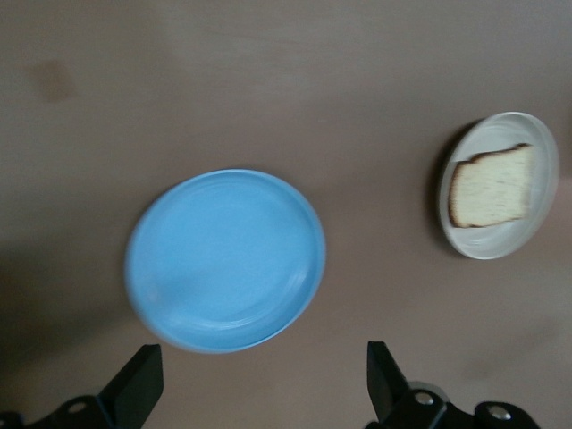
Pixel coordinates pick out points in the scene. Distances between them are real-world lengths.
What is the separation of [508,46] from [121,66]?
0.452m

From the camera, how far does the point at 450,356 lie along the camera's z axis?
0.540 meters

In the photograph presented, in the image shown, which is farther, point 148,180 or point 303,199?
point 303,199

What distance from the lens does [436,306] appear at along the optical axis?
50.2cm

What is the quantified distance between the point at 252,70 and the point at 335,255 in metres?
0.228

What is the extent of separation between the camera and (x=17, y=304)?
31.9cm

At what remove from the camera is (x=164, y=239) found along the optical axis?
341mm

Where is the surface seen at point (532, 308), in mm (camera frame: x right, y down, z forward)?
(411, 153, 580)

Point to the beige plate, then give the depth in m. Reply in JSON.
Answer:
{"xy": [527, 233], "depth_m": 0.496}

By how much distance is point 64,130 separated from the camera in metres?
0.299

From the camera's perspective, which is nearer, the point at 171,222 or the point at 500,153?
the point at 171,222

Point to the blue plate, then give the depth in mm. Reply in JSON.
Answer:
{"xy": [225, 259], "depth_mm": 370}

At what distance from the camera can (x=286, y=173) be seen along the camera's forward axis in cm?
37.7

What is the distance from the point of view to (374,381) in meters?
0.134

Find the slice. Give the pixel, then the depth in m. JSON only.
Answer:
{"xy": [492, 185], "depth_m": 0.458}

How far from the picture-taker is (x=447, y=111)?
0.427 metres

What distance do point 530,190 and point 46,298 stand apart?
605 mm

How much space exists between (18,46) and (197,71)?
0.454 ft

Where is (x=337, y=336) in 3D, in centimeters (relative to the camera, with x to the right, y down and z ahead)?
(6.4, 15.5, 45.4)
